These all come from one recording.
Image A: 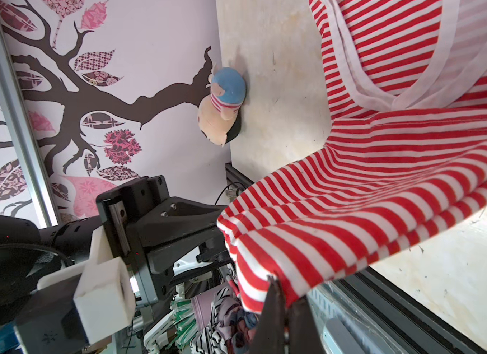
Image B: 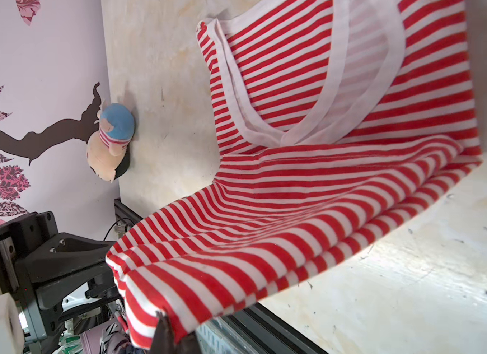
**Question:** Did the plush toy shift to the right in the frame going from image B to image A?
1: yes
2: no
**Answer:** 1

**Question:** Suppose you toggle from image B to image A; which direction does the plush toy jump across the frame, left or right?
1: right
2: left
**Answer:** 1

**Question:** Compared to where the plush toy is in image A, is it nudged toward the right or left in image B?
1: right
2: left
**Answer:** 2

